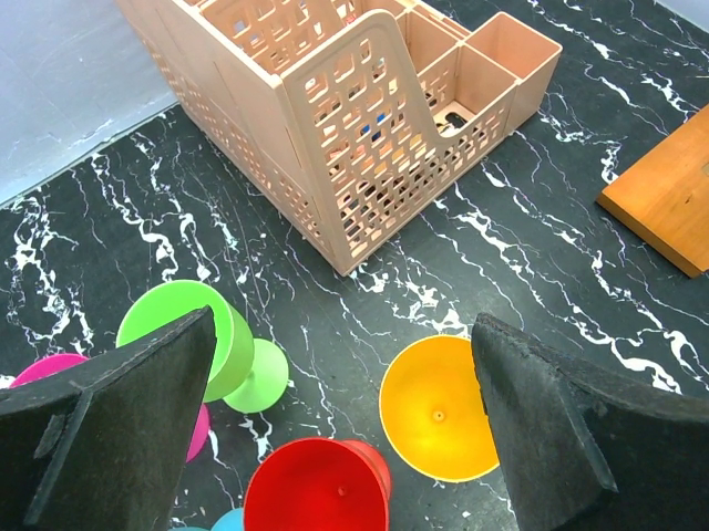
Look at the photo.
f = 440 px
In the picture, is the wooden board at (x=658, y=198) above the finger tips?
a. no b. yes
b.
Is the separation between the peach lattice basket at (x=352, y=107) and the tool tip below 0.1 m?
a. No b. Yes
a.
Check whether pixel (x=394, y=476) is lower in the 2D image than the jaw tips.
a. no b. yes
b.
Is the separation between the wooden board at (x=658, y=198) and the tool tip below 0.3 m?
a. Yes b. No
b.
